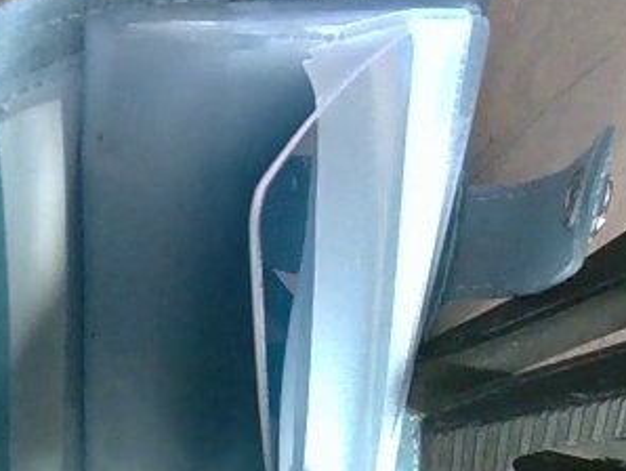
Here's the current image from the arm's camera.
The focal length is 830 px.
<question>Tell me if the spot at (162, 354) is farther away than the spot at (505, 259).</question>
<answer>no</answer>
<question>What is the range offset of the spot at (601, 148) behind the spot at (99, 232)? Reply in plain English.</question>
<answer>Something like 2.2 inches.</answer>
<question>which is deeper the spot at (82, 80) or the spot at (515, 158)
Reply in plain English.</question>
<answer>The spot at (515, 158) is further away.</answer>
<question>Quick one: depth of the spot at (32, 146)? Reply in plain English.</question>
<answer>Looks like 2.9 inches.</answer>
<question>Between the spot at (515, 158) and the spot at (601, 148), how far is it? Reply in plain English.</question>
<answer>They're about 1.3 inches apart.</answer>
